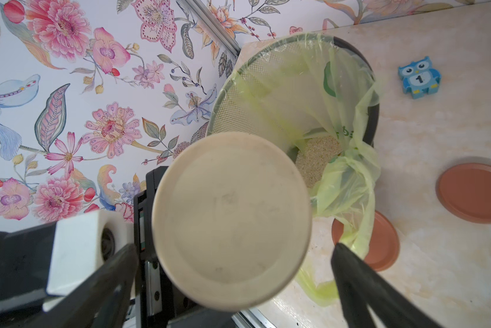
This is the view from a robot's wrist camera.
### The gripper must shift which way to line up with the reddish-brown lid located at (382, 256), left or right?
right

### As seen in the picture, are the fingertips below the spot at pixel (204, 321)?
no

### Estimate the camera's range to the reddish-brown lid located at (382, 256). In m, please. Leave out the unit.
0.265

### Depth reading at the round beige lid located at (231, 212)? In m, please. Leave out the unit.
0.101

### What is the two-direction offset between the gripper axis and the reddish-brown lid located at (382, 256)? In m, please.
right 0.199, down 0.155

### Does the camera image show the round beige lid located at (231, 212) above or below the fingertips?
above

